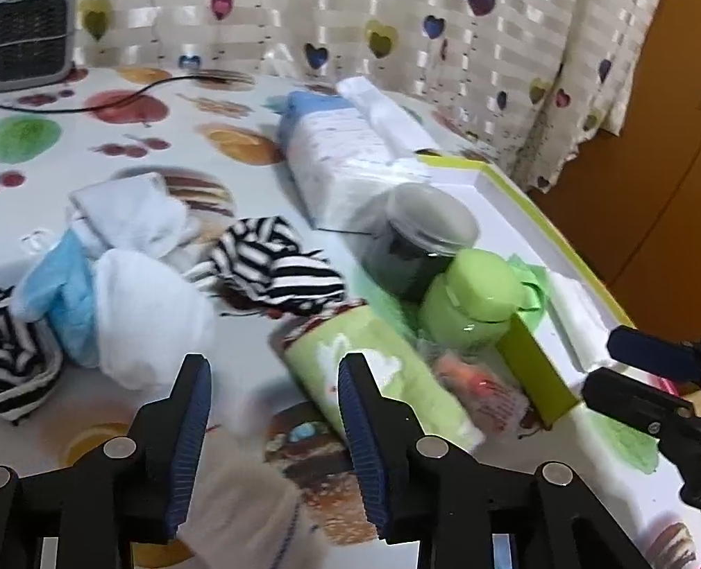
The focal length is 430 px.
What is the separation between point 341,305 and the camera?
0.234 m

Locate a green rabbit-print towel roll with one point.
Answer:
(384, 378)

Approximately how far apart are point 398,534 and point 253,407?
15.4cm

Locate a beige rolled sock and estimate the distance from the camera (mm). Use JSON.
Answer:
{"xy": [266, 527], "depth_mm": 132}

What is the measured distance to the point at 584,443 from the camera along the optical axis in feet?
0.888

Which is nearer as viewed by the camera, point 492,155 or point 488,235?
point 488,235

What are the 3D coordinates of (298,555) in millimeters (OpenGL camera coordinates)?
(-14, -98, -131)

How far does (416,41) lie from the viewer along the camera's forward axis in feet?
2.325

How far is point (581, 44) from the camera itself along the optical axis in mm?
821

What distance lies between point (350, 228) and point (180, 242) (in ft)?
0.466

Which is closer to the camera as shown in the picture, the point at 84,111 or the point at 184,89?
the point at 84,111

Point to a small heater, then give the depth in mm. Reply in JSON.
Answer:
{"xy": [27, 34], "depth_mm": 310}

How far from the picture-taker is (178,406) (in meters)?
0.090

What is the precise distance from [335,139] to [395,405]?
260 mm

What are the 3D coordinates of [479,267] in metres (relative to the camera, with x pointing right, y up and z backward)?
(0.082, 0.010, -0.262)

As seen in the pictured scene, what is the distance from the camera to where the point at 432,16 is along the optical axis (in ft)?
2.165

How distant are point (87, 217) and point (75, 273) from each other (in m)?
0.072

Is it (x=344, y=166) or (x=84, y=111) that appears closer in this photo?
(x=344, y=166)

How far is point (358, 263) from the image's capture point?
32.3cm

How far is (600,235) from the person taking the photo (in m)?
1.037
